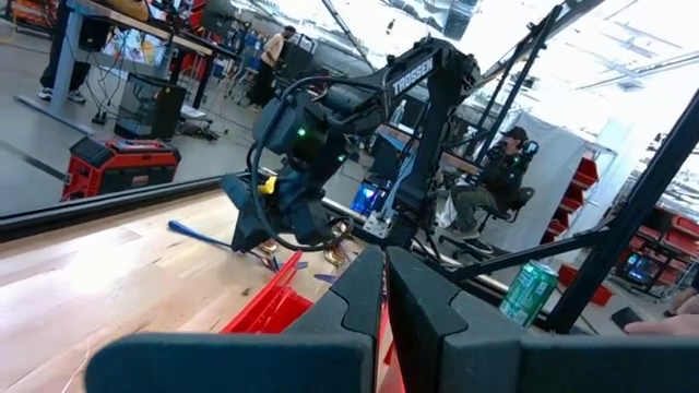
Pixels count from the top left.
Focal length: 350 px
Could you estimate how far the surface at <55, 73> is from the camera? -> That's 3.29 m.
Could you estimate how far the surface at <445, 25> is from the camera? -> That's 4.59 m.
Could you estimate how far the surface at <80, 55> is from the camera? -> That's 3.21 m.
Could you estimate how far the surface at <661, 106> is from the camera? -> That's 3.85 m.
Could you estimate how far the surface at <95, 66> is from the camera? -> That's 3.35 m.
Could you estimate how far the surface at <678, 66> is from the camera? -> That's 3.87 m.
how far between the surface at <55, 73> and the surface at <661, 106> -> Estimated: 6.21 m.
